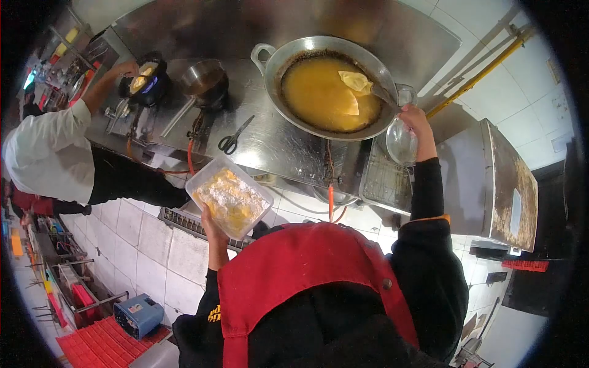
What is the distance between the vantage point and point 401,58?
710mm

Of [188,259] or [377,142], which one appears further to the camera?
[188,259]

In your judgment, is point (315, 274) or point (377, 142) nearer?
point (315, 274)

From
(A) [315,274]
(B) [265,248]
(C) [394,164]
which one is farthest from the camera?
(C) [394,164]

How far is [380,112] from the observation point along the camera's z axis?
0.575 meters

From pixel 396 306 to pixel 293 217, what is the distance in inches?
47.27

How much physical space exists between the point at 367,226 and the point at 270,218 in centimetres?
74.7

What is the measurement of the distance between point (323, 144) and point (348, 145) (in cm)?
11.3

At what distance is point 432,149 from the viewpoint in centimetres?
33.1

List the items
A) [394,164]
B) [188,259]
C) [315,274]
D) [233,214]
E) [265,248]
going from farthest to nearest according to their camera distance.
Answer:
[188,259] > [394,164] > [233,214] > [265,248] > [315,274]

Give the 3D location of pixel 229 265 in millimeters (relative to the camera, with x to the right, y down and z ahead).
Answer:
(-96, 127, 268)

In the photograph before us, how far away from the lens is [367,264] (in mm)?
198

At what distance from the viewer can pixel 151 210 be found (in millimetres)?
1337

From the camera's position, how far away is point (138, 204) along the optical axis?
4.373ft

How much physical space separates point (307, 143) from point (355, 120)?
0.233 meters

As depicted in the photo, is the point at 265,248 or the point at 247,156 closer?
the point at 265,248

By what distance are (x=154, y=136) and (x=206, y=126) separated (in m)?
0.346

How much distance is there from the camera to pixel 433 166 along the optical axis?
32.0 cm

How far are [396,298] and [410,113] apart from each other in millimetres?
402

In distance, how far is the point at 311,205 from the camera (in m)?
1.382

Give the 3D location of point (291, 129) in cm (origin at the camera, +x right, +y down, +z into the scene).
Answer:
(0.3, -23.0, 76.1)

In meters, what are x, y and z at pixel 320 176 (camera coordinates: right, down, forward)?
(0.115, -0.033, 0.721)

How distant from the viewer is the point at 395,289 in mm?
172
